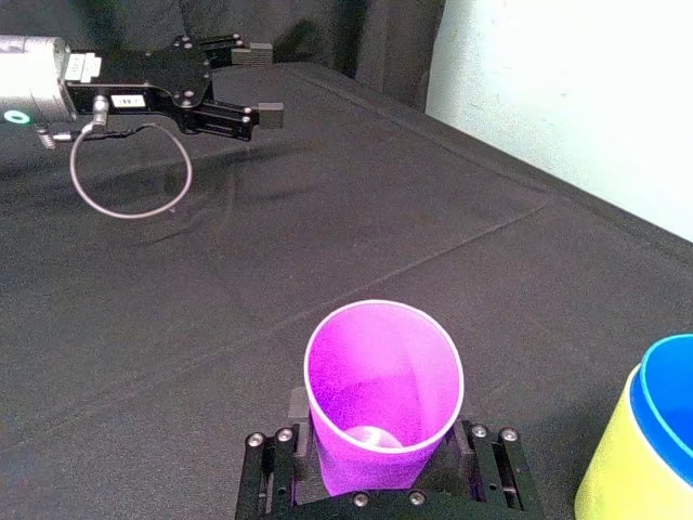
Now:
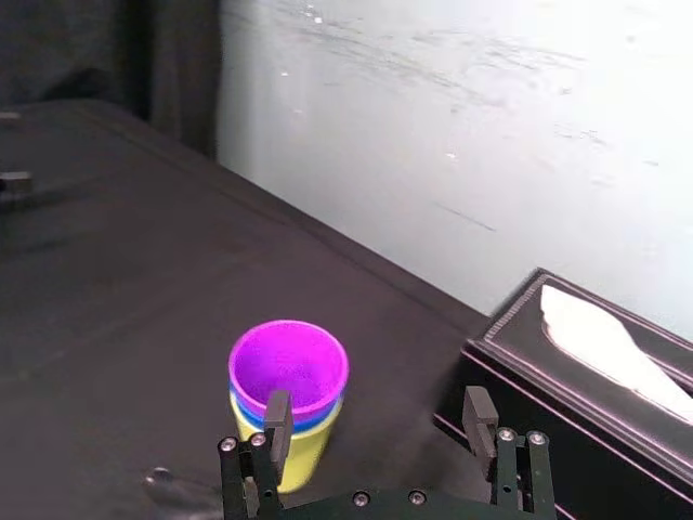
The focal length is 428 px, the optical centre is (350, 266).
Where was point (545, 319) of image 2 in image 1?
out of view
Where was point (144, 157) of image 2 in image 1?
[362, 113]
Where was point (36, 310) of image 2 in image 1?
[276, 261]
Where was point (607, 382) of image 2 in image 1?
out of view
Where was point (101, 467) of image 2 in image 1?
hidden
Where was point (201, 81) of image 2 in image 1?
[416, 37]
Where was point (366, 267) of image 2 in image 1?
[668, 250]
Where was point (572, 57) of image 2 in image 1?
out of view
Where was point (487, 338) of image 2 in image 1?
out of view
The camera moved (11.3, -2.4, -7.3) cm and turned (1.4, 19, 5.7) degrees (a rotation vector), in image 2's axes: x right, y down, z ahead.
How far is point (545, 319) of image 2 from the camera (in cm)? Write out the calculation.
Match in image 1: out of view, so can't triangulate
Depth: about 30.2 cm
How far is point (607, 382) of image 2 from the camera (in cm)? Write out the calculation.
Match in image 1: out of view, so can't triangulate
Depth: about 26.2 cm
